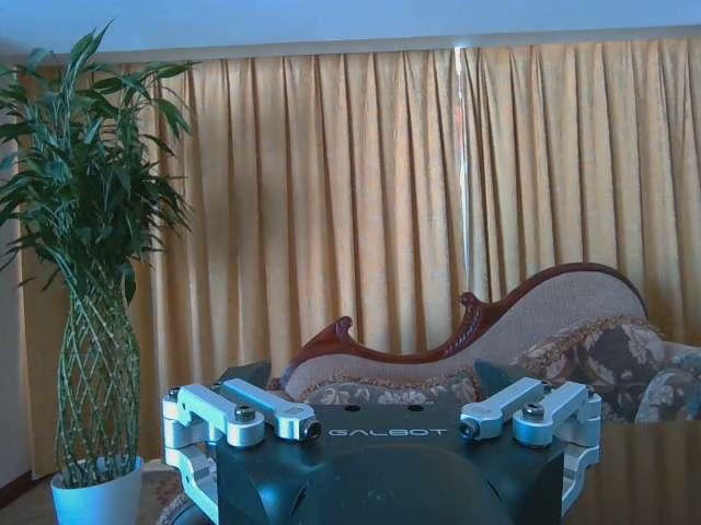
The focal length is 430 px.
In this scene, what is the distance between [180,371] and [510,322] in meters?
1.78

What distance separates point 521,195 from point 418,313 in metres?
0.92

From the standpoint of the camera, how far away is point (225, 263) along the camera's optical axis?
8.045 ft

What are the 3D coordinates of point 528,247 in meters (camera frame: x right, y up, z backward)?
(1.030, 0.121, -2.514)

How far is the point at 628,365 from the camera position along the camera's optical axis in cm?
161.4

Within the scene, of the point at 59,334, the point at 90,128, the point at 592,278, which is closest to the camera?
the point at 90,128

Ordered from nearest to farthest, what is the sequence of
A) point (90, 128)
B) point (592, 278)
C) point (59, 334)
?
1. point (90, 128)
2. point (592, 278)
3. point (59, 334)

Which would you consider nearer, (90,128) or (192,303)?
(90,128)

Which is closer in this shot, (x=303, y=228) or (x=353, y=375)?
(x=353, y=375)

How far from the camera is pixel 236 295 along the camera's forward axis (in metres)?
2.46

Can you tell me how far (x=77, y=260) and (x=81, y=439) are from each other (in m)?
0.72

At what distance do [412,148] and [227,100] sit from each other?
3.588 ft

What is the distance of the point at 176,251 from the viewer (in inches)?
96.15

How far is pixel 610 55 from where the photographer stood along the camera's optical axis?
99.24 inches

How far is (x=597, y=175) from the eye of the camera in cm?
250.3

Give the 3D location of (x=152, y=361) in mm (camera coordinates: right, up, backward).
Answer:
(-1121, -525, -2415)

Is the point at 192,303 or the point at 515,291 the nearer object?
the point at 515,291

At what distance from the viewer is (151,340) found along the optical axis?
2.42m

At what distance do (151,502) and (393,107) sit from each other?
2.44 meters

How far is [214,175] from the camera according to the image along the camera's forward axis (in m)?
2.45

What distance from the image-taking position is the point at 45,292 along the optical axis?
2.39 meters

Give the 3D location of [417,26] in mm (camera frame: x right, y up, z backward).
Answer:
(328, 1208, -2139)

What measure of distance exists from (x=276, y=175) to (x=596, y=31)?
194.5 cm
